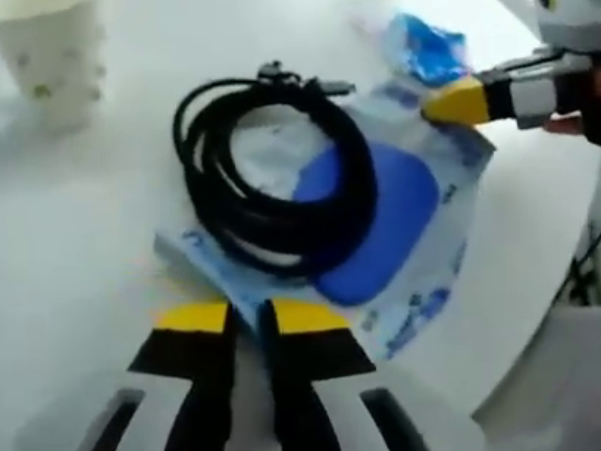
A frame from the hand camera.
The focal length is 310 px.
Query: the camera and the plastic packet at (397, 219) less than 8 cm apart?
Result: no
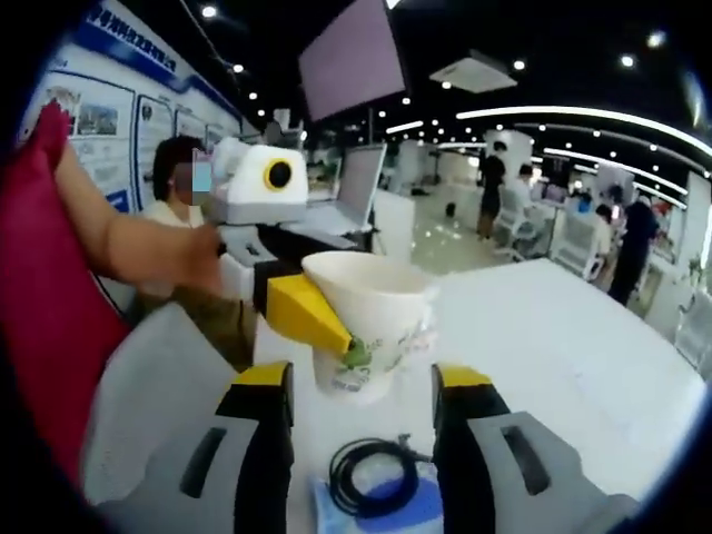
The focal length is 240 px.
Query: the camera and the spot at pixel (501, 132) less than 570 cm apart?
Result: yes
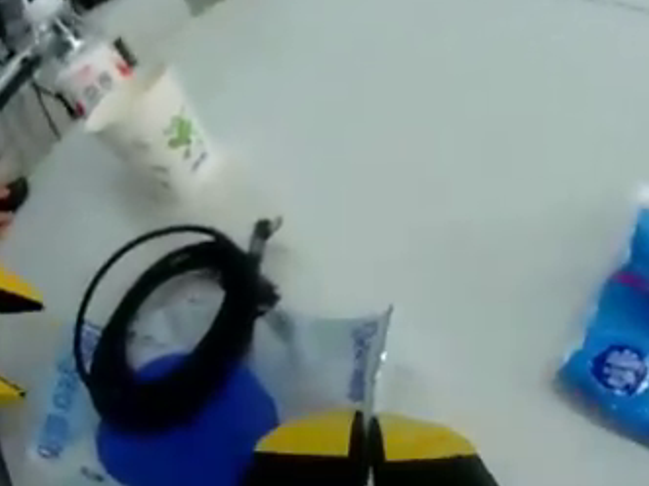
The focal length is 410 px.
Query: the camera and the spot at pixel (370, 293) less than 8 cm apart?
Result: no
